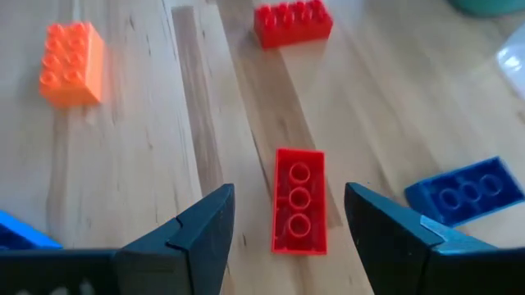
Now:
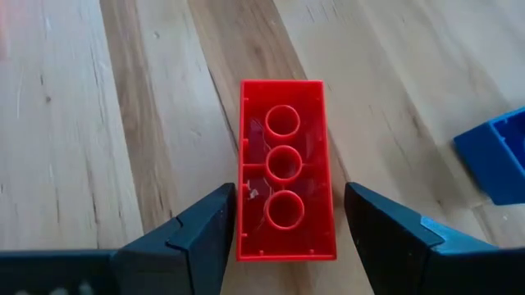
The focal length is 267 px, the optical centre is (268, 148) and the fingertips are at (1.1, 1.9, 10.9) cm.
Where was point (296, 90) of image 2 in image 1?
[308, 156]
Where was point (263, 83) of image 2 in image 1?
[289, 151]
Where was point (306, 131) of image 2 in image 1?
[313, 180]
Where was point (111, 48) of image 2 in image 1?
[190, 117]
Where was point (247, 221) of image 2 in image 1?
[277, 230]
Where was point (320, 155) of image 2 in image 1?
[321, 195]
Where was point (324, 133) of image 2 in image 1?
[323, 184]
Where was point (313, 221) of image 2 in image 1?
[315, 233]
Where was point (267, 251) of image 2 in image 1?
[288, 248]
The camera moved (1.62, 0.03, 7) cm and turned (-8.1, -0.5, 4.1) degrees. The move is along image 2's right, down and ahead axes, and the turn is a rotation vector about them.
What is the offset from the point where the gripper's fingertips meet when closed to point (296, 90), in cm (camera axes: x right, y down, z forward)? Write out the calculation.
In image 1: (308, 156)
Lens distortion: small
Without the rotation = (308, 156) rotated by (8.1, 0.5, -4.1) degrees = (310, 115)
Shift in y = 115 - 90 = 25 px
Pixels from centre = 115 - 148 = -33 px
Depth = (focal length * move down - pixels from centre * move ahead) / shift = (267 * 0.03 - (-33) * 7) / 25 = (8.01 - (-231)) / 25 = 239.01 / 25 = 9.6 cm
Right of the camera = (x - centre x) * depth / focal length = (296 - 268) * 9.6 / 267 = 1.0 cm
Down from the camera = (y - centre y) * depth / focal length = (90 - 148) * 9.6 / 267 = -2.1 cm
Offset = (right, down, depth) - fingertips = (1.0, -2.1, 9.6) - (1.1, 1.9, 10.9) = (-0.1, -4.0, -1.3) cm
Between the fingers? no
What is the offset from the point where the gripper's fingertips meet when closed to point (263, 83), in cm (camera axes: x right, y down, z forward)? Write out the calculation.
In image 1: (289, 151)
Lens distortion: small
Without the rotation = (289, 151) rotated by (8.1, 0.5, -4.1) degrees = (290, 111)
Shift in y = 111 - 83 = 28 px
Pixels from centre = 111 - 148 = -37 px
Depth = (focal length * move down - pixels from centre * move ahead) / shift = (267 * 0.03 - (-37) * 7) / 28 = (8.01 - (-259)) / 28 = 267.01 / 28 = 9.5 cm
Right of the camera = (x - centre x) * depth / focal length = (263 - 268) * 9.5 / 267 = -0.2 cm
Down from the camera = (y - centre y) * depth / focal length = (83 - 148) * 9.5 / 267 = -2.3 cm
Offset = (right, down, depth) - fingertips = (-0.2, -2.3, 9.5) - (1.1, 1.9, 10.9) = (-1.3, -4.2, -1.4) cm
Between the fingers? no
